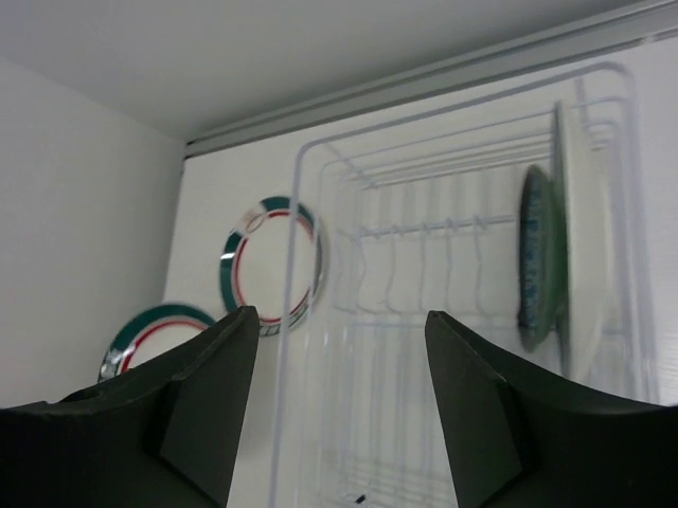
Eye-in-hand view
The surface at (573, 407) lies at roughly 2.4 inches from the camera.
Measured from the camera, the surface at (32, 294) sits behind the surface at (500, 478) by 24.1 inches.
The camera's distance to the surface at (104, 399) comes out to 2.8 inches.
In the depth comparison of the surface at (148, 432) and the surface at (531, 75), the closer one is the surface at (148, 432).
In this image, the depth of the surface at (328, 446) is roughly 19.5 inches.
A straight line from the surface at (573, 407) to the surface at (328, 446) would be 19.0 inches long.
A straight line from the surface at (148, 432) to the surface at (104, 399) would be 0.4 inches long.
